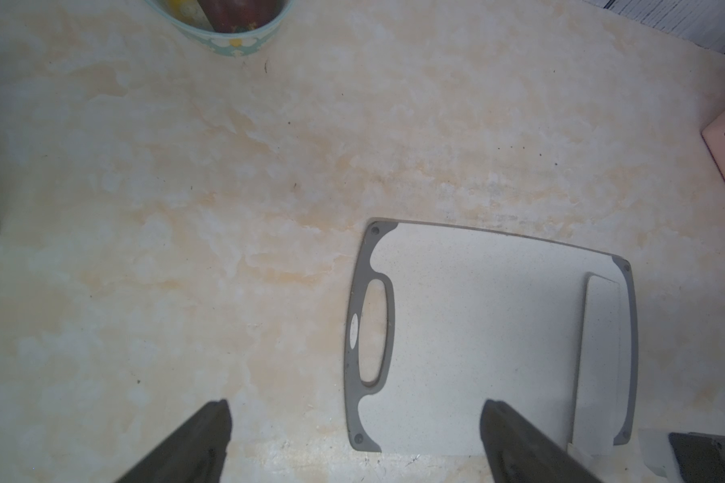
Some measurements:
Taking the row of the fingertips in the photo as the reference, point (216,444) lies below it.
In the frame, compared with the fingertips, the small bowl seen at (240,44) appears higher.
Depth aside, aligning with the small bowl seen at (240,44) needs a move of 8.0 centimeters left and 12.6 centimeters up.
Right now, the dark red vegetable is 24.6 centimeters from the gripper tips.
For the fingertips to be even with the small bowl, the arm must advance 18.7 centimeters.
